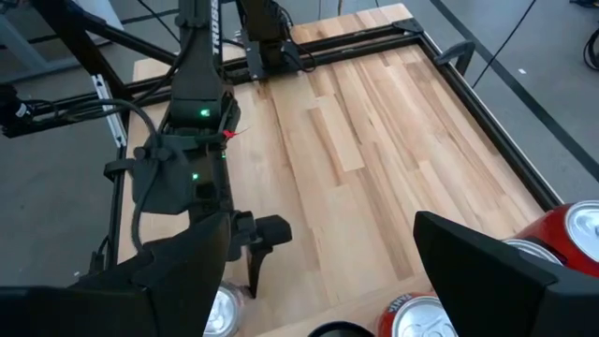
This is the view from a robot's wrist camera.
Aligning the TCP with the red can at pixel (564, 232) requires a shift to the right.
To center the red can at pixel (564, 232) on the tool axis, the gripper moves 18.8cm to the right and 6.6cm down.
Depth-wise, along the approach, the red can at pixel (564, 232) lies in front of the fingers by 9.7cm.
